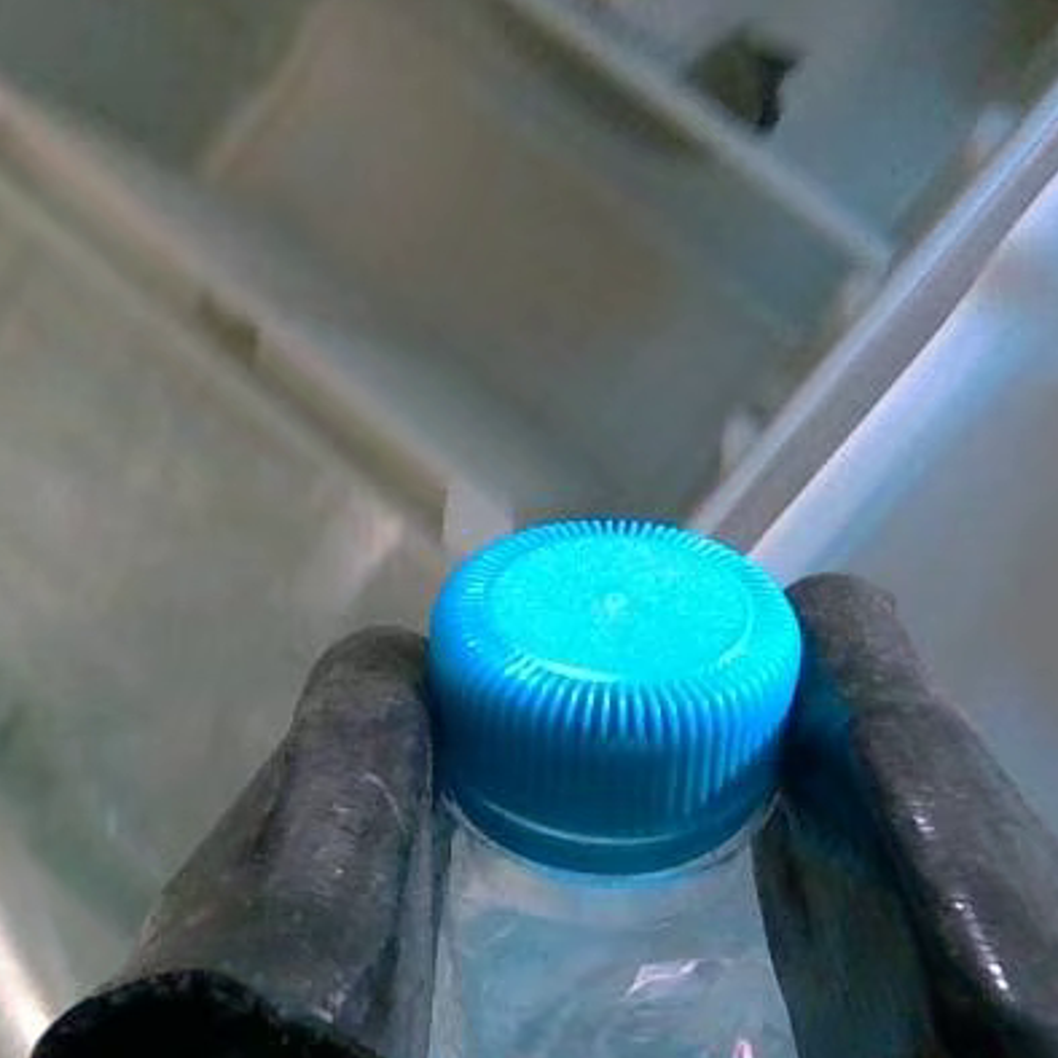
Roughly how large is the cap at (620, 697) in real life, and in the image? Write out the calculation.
True size ≈ 2.7 cm
Edge pixels: (433, 688), (787, 706)
Size in pixels = √((787 - 433)² + (706 - 688)²) = 354 px
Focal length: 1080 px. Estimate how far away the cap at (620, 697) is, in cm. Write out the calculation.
Distance from the camera = focal length · true size / size in pixels = 1080 · 2.7 / 354 = 8.2 cm
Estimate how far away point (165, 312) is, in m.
0.41
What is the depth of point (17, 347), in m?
0.43
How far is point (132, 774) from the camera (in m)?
0.45
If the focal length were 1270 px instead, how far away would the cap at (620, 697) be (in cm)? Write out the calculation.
Distance from the camera = focal length · true size / size in pixels = 1270 · 2.7 / 354 = 9.7 cm
